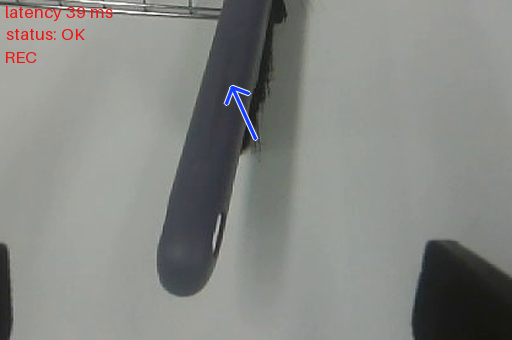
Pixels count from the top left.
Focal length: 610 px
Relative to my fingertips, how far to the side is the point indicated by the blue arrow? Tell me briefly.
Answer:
0.014 metres right or so.
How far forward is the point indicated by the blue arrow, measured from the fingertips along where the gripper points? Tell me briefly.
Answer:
Around 0.212 metres forward.
